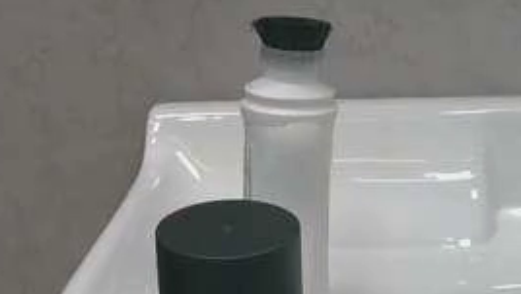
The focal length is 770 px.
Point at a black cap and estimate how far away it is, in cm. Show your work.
Pixel: (228, 254)
Edges: (159, 284), (299, 280)
Size in the image = √((299 - 159)² + (284 - 280)²) = 140 px
Actual size ≈ 3.2 cm
Depth = focal length × actual size / size in the image = 770 × 3.2 / 140 = 17.6 cm
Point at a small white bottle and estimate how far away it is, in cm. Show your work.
Pixel: (288, 108)
Edges: (246, 171), (330, 175)
Size in the image = √((330 - 246)² + (175 - 171)²) = 84 px
Actual size ≈ 3.5 cm
Depth = focal length × actual size / size in the image = 770 × 3.5 / 84 = 32.1 cm
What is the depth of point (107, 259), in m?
0.342
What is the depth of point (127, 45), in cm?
48.9
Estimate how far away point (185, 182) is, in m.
0.451
